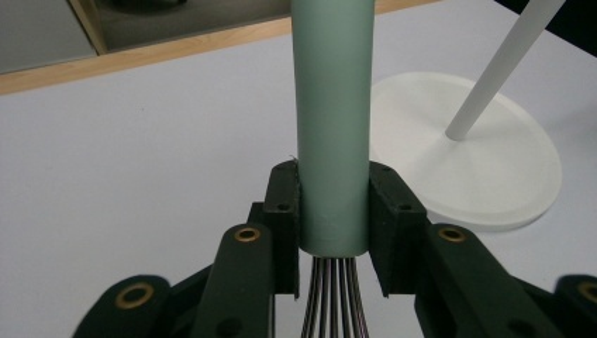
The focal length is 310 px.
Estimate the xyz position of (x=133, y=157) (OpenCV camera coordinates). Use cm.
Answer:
(-15.5, -1.1, 28.4)

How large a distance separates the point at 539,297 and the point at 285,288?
57mm

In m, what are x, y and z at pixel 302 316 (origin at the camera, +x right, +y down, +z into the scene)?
(0.002, 0.102, 0.211)

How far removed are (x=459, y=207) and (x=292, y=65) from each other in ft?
0.826

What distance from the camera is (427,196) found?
0.885 ft

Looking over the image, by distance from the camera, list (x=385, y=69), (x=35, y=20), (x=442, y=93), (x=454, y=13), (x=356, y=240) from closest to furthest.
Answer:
(x=356, y=240) < (x=442, y=93) < (x=385, y=69) < (x=454, y=13) < (x=35, y=20)

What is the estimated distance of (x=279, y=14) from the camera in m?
1.715

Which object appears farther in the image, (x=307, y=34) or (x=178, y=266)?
(x=178, y=266)

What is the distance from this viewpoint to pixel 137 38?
1.499 meters

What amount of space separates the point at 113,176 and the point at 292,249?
253mm

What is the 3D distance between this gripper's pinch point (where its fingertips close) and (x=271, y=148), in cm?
19.3

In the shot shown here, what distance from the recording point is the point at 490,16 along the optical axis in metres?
0.509

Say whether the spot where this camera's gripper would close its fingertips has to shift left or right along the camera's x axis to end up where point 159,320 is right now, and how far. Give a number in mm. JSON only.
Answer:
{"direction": "left", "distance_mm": 34}

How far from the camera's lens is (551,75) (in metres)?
0.412

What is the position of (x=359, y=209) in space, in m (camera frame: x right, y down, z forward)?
(0.018, 0.012, 0.093)

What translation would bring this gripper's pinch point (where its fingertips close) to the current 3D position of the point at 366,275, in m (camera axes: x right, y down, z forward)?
(0.042, 0.073, 0.119)

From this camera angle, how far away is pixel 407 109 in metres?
0.339

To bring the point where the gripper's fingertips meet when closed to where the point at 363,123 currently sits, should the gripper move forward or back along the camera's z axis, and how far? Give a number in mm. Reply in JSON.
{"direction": "back", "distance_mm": 24}

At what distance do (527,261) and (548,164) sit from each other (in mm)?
116

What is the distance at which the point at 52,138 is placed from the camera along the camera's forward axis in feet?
0.956

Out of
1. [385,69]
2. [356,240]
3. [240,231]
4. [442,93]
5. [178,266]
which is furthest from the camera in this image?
[385,69]

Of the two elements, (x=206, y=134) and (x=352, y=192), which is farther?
(x=206, y=134)

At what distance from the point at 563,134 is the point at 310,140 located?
1.283ft

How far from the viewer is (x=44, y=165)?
27.3 cm

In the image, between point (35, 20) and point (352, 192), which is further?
point (35, 20)

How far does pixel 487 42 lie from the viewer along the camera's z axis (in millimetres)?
454

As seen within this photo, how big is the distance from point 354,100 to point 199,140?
9.62 inches
